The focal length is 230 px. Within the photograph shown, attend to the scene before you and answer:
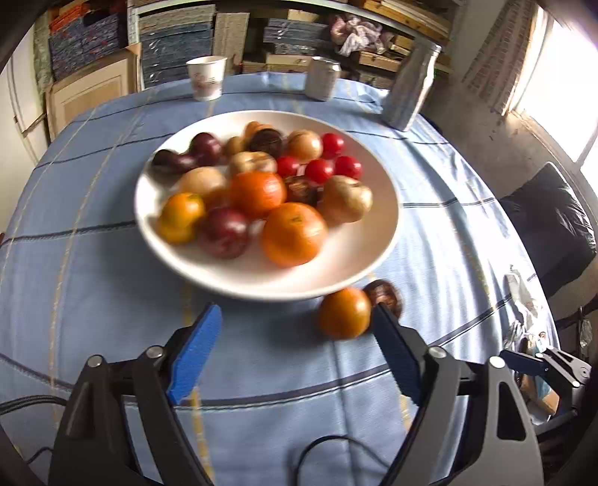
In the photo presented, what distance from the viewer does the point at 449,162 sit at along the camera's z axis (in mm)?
356

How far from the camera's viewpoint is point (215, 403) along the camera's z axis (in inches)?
4.94

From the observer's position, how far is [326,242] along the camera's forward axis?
202 mm

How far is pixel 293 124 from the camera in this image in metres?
0.276

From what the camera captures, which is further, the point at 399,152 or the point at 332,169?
the point at 399,152

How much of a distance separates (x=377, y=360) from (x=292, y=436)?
8.9 centimetres

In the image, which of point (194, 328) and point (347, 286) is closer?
point (194, 328)

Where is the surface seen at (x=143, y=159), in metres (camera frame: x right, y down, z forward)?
(-0.201, -0.116, 0.239)

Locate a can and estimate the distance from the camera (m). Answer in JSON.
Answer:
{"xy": [323, 79], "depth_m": 0.358}

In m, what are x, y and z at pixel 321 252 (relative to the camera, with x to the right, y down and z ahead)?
(0.022, 0.004, 0.195)

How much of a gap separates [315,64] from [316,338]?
456 millimetres

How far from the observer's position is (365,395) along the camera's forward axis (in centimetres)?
14.3

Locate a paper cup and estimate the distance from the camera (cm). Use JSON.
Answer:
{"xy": [206, 77], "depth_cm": 30.8}

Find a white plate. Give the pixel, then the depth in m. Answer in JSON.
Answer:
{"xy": [359, 258], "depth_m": 0.180}

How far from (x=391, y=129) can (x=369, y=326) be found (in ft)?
1.272

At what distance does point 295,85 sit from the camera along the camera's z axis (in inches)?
16.95

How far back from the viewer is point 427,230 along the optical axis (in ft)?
0.808

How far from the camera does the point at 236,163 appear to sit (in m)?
0.196

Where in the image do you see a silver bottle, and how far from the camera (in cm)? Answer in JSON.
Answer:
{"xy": [411, 90], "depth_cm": 32.0}

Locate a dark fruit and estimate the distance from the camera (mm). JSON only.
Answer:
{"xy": [385, 294], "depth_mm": 168}

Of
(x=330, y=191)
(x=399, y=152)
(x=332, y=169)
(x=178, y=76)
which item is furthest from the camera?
(x=178, y=76)

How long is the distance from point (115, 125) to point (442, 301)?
0.572m
